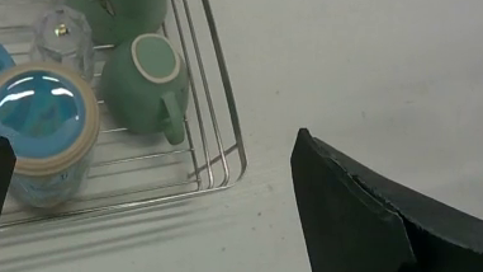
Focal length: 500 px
(1) If the blue mug at [39, 104] and the mint-green mug at [143, 81] traded places, would the blue mug at [39, 104] end up to the left or right of the mint-green mug at [143, 81]?
Solution: Right
(2) If a plate must go to the left of both the mint-green mug at [143, 81] and the blue mug at [39, 104] in the image, which one must it go beside, the mint-green mug at [143, 81] or the blue mug at [39, 104]?
Solution: The blue mug
